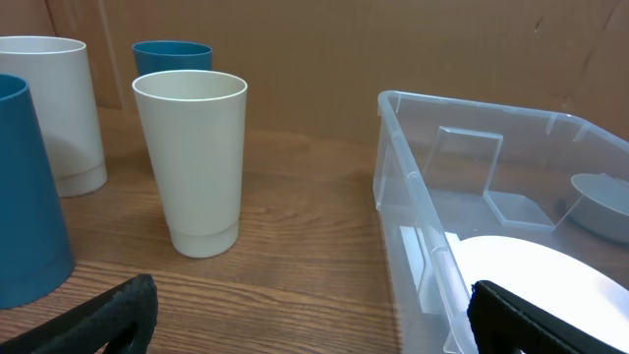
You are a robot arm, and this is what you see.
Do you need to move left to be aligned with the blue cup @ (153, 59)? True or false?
True
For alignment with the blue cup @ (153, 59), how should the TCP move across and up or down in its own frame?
0.177 m to the left, then 0.036 m up
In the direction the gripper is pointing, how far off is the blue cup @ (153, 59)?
Roughly 0.296 m
